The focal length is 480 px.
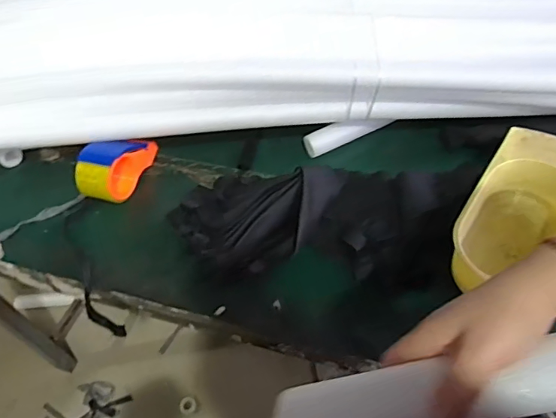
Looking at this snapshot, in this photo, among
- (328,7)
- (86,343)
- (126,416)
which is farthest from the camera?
(86,343)

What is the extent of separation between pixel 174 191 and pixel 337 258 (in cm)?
34.8

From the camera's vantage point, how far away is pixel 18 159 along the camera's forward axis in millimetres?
970

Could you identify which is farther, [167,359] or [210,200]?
[167,359]

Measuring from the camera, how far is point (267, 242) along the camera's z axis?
742 mm

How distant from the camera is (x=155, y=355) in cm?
146.7

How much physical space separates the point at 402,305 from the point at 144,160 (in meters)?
0.53

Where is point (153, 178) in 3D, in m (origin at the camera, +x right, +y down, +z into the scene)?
(-0.236, -0.058, 0.911)

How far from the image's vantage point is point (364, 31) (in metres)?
0.76

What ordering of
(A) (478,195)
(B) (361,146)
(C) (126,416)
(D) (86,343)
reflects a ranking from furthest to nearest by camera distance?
(D) (86,343) > (C) (126,416) > (B) (361,146) > (A) (478,195)

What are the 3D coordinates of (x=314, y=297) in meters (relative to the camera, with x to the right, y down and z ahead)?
(0.055, 0.133, 0.722)

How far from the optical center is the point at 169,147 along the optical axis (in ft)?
3.11

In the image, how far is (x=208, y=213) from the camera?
2.566 feet

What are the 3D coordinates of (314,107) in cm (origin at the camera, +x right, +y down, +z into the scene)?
(6.3, -17.6, 83.6)

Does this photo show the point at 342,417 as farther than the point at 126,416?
No

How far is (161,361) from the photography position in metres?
1.45

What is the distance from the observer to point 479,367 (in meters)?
0.29

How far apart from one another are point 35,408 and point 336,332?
3.955 feet

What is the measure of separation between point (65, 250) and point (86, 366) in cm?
86.0

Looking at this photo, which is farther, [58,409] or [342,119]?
[58,409]

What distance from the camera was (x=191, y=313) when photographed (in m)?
0.74

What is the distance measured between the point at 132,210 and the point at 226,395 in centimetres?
77.9

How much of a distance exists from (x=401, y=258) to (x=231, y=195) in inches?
11.49
